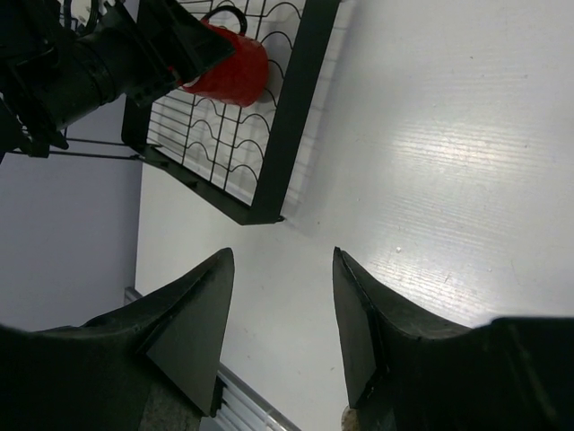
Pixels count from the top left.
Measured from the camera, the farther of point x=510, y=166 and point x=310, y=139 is point x=310, y=139.
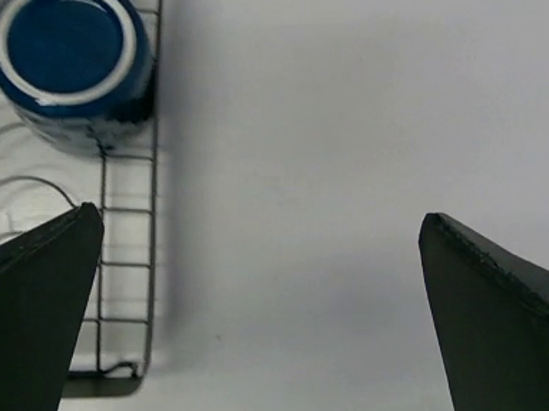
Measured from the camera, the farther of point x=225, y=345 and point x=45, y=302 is point x=225, y=345.
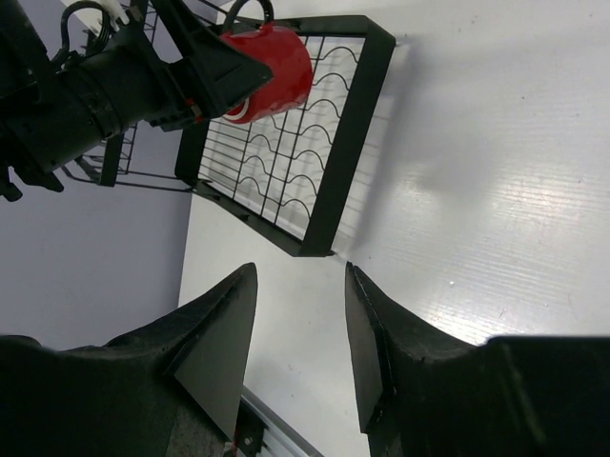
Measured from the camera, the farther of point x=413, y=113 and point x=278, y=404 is point x=278, y=404.
